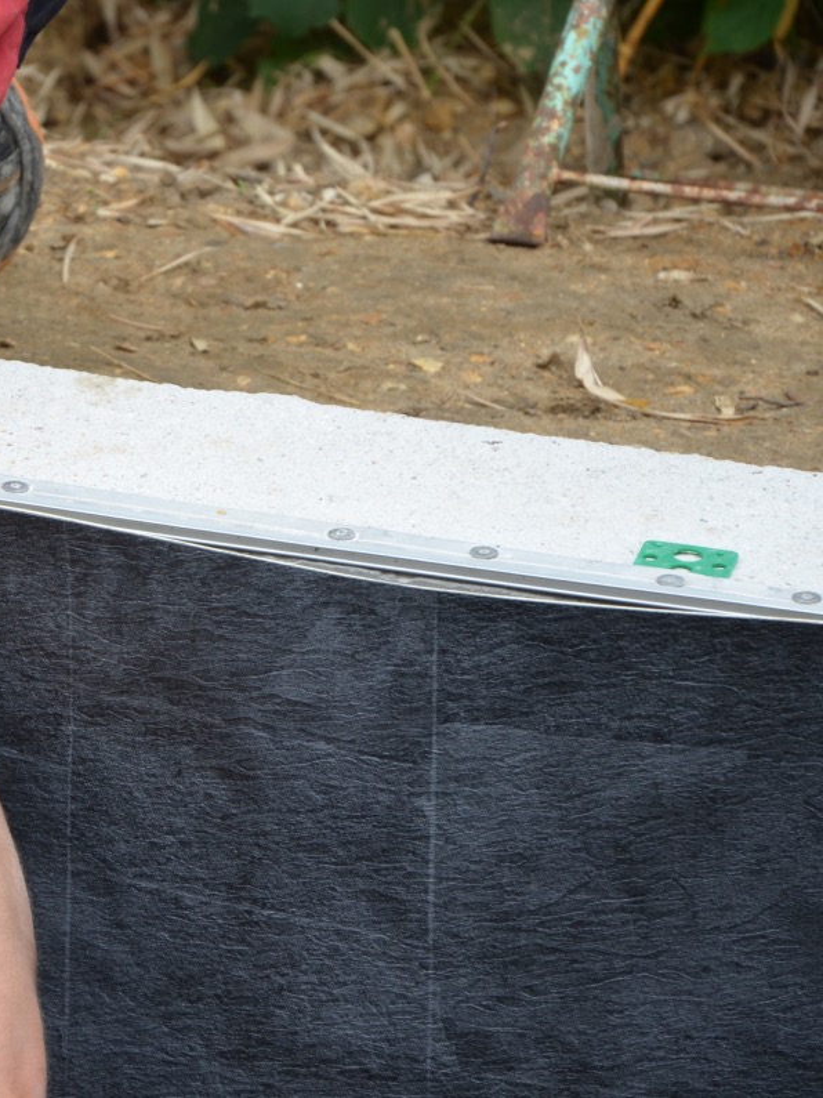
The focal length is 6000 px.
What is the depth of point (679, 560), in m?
3.600
